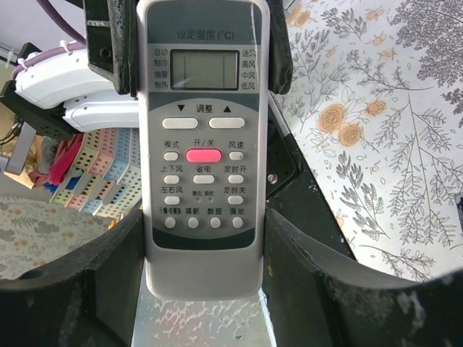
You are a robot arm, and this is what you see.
Query: The white plastic oblong remote control at (204,37): still ahead of the fingertips after they advance 5.6 cm in the direction they face? (yes/no)
Result: No.
